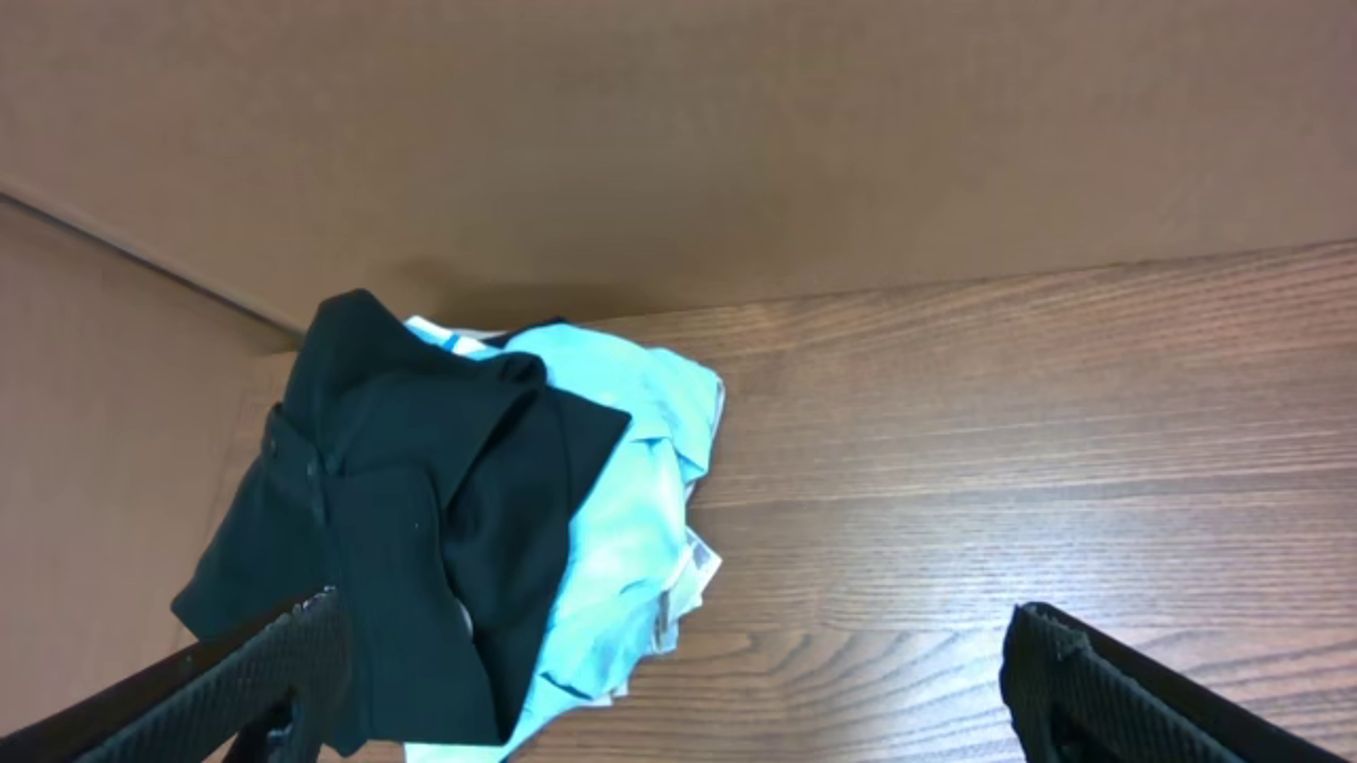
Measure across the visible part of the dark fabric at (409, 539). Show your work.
Real span ≈ 17.0 cm
Endpoints: (254, 463), (549, 609)
Span in the image = √((549 − 254)² + (609 − 463)²) = 329 px
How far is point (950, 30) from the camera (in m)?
0.304
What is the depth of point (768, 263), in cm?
50.1
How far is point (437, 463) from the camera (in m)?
0.311
